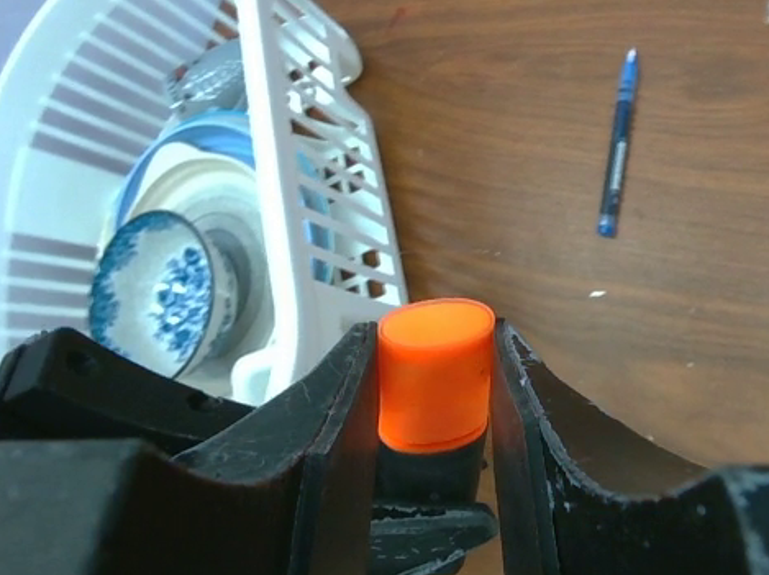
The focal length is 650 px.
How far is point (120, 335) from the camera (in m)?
0.447
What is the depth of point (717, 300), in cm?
35.6
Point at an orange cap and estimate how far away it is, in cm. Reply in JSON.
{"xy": [436, 343], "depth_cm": 13.5}
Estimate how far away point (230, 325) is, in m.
0.417
